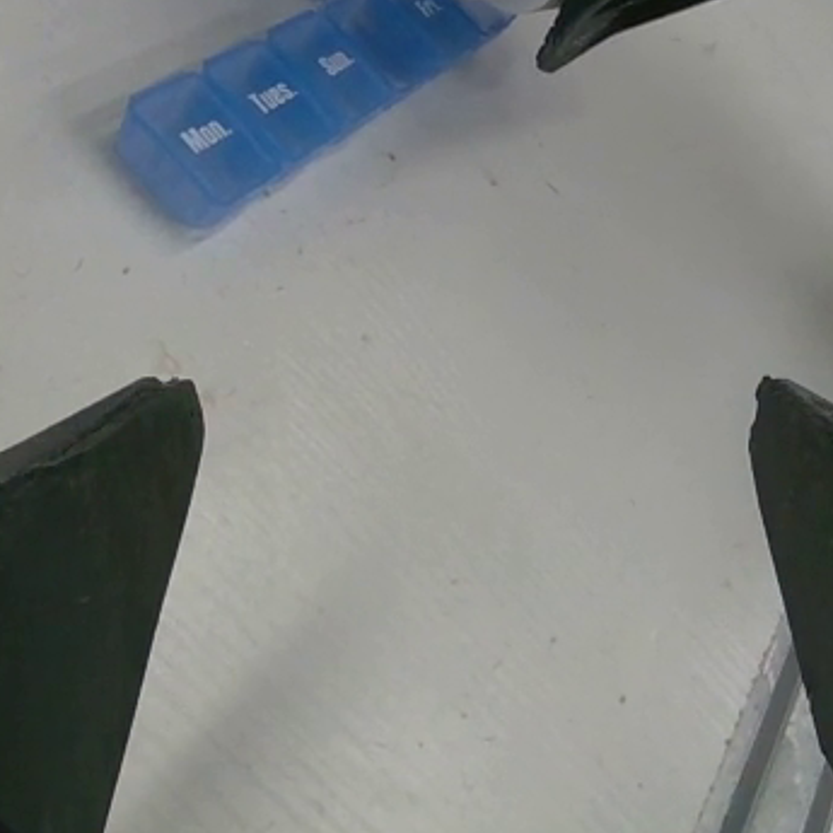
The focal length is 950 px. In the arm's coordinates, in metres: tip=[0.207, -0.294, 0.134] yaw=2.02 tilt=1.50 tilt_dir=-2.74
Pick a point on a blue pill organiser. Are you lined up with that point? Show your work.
Blue pill organiser: at (230, 126)
Where the gripper would land if lowered vertically: (213, 586)
Gap right in the image ≈ -0.026 m
Gap up in the image ≈ 0.117 m
Image right, in the arm's axes = (cos(yaw), sin(yaw)) = (cos(2.02), sin(2.02)) = (-0.434, 0.901)
Image up, in the arm's axes = (-sin(yaw), cos(yaw)) = (-0.901, -0.434)
Move = gap right × image right + gap up × image up = -0.026 × (-0.434, 0.901) + 0.117 × (-0.901, -0.434) = (-0.094, -0.074) m
New position = tip + move = (0.207, -0.294) + (-0.094, -0.074) = (0.113, -0.368) m
Distance to move = √((-0.094)² + (-0.074)²) = 0.120 m
Lined up (within 0.02 m)? 0.120 ≥ 0.02, so no
